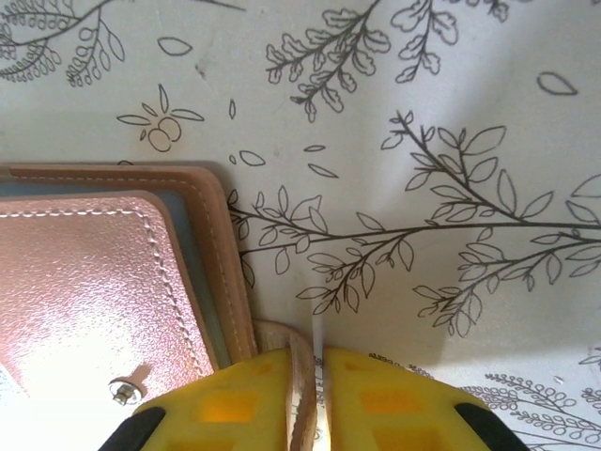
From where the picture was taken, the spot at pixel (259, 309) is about 9 centimetres away.
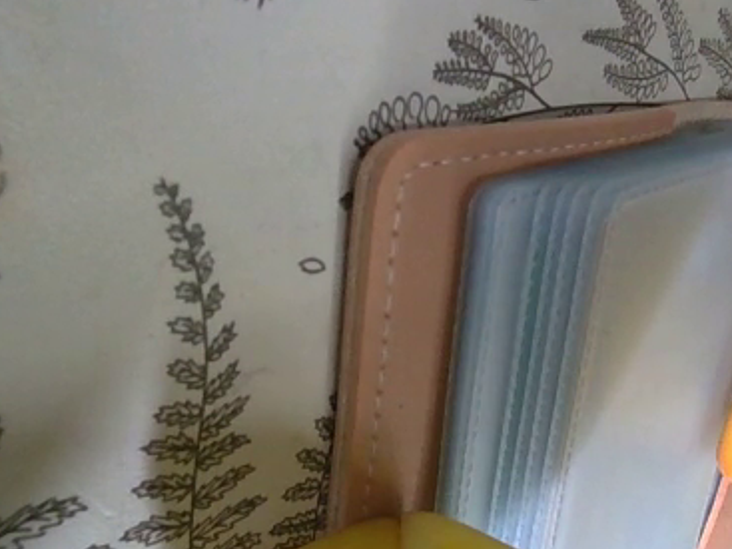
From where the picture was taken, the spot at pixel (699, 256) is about 10 centimetres away.
